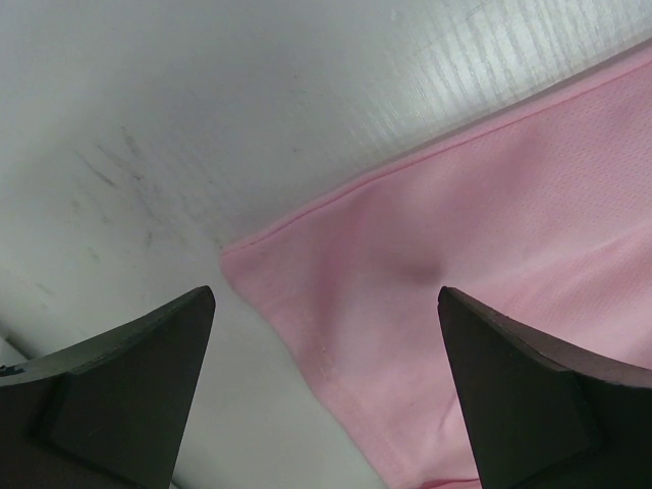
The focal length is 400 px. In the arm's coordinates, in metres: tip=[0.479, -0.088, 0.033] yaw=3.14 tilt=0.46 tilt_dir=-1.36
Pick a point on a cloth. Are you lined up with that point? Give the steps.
Cloth: at (524, 213)
Spot straight below the gripper: (328, 277)
Gap right in the image ≈ 0.070 m
Gap up in the image ≈ 0.031 m
Image right, in the arm's axes = (cos(yaw), sin(yaw)) = (cos(3.14), sin(3.14)) = (-1.000, 0.002)
Image up, in the arm's axes = (-sin(yaw), cos(yaw)) = (-0.002, -1.000)
Move = gap right · image right + gap up · image up = 0.070 · (-1.000, 0.002) + 0.031 · (-0.002, -1.000) = (-0.070, -0.031) m
Target = tip + move = (0.479, -0.088) + (-0.070, -0.031) = (0.409, -0.119) m
Distance to move = √((-0.070)² + (-0.031)²) = 0.077 m
Lined up (within 0.02 m)? 0.077 ≥ 0.02, so no
